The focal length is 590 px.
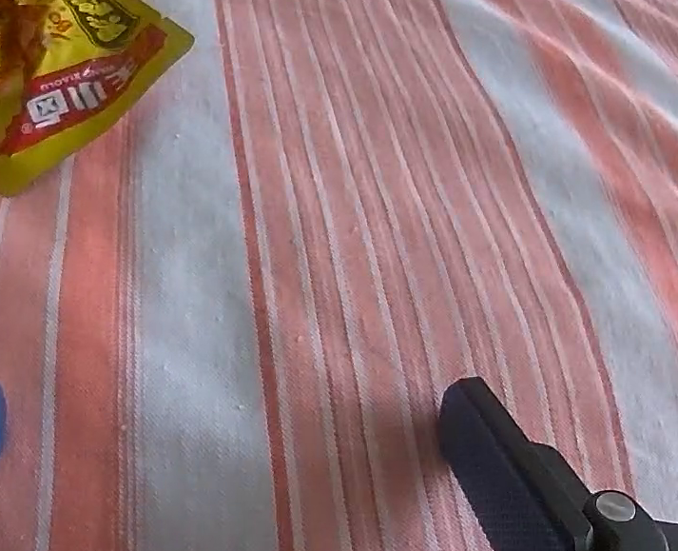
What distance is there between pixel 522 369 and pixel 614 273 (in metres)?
0.046

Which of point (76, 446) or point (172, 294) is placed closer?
point (76, 446)

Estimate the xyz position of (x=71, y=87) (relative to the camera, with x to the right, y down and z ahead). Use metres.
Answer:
(-0.073, -0.052, 0.144)

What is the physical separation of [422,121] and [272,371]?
0.303 feet

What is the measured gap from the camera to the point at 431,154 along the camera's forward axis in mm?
167

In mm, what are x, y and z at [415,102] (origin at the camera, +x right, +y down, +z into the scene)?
(25, -53, 178)

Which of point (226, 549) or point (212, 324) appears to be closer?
point (226, 549)

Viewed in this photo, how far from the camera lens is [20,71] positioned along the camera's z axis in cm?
14.9

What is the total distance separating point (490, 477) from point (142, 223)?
99mm

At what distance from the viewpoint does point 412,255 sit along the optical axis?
14.7cm

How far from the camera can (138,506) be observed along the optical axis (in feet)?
0.343

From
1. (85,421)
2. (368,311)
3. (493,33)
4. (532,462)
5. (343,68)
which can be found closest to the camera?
(532,462)

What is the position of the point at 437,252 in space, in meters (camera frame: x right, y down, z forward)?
(0.025, -0.005, 0.149)

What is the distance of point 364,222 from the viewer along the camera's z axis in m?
0.150

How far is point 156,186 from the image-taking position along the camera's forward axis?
0.145 metres

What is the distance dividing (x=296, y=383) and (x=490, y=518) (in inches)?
1.97

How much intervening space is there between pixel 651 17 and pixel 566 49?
8.7cm

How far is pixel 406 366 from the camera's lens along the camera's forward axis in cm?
13.0

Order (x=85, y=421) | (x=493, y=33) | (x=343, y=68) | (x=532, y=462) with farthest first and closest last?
1. (x=493, y=33)
2. (x=343, y=68)
3. (x=85, y=421)
4. (x=532, y=462)

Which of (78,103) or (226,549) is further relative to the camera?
(78,103)

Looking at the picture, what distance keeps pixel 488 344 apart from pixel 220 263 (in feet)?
0.219

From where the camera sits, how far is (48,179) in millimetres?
141

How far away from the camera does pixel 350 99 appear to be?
0.572 ft
